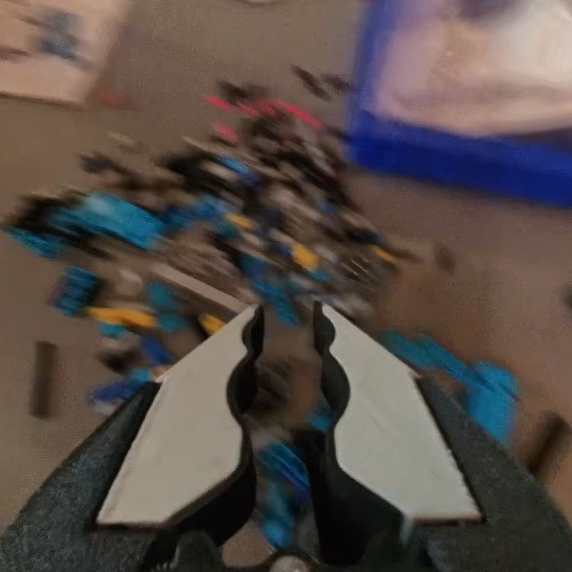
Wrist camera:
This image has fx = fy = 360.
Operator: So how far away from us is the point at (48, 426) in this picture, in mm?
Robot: 207
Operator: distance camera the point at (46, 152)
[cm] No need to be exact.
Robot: 30
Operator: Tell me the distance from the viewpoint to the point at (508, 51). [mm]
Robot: 229
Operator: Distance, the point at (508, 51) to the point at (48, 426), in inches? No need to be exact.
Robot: 14
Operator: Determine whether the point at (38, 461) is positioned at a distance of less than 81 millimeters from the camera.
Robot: no
